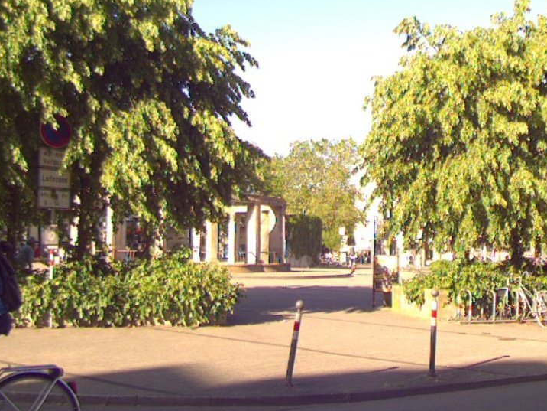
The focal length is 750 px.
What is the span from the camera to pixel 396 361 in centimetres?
1001

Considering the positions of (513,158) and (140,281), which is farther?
(513,158)

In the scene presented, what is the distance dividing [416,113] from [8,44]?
8.04 m

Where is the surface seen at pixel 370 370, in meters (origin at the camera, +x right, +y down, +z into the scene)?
(1.24, 2.02, 9.44)

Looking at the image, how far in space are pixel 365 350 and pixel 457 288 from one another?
5.12 metres

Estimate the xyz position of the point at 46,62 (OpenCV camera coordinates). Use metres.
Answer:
(-3.83, -2.32, 13.21)

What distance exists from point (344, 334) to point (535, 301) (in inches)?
183

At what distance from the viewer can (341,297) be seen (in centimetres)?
1978

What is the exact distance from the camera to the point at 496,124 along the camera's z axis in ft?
49.7

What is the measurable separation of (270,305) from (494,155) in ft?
19.3

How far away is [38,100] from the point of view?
516 inches

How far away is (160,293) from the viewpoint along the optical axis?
14.0 m

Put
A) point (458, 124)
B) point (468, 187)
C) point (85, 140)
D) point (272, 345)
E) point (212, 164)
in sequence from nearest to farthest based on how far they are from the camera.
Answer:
point (272, 345) → point (85, 140) → point (212, 164) → point (458, 124) → point (468, 187)

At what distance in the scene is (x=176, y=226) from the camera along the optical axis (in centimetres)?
1434

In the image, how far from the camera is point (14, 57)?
12736mm

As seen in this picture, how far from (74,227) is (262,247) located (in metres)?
26.8

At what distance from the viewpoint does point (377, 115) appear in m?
16.4

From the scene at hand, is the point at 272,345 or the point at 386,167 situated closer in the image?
the point at 272,345

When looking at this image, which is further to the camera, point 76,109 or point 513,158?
point 513,158

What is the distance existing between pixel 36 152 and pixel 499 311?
31.5 ft

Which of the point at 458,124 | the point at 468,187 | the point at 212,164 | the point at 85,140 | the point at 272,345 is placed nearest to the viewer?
the point at 272,345

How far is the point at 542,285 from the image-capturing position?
641 inches

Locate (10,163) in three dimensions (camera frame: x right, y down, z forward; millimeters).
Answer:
(-4449, -668, 13210)
